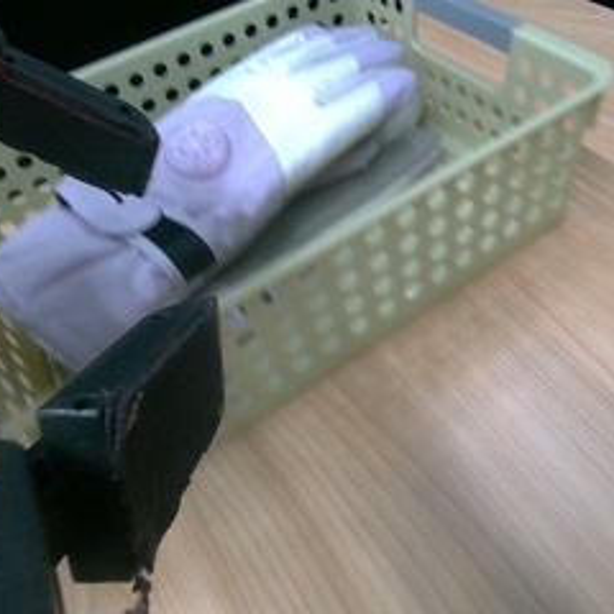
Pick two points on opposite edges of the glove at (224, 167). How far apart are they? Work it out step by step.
True size ≈ 23.6 cm
Opposite edges: (10, 318), (397, 46)
Apparent size = √((397 - 10)² + (318 - 46)²) = 473 px
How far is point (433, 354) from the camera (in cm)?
25.7
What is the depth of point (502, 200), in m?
0.25
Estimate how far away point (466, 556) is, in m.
0.20
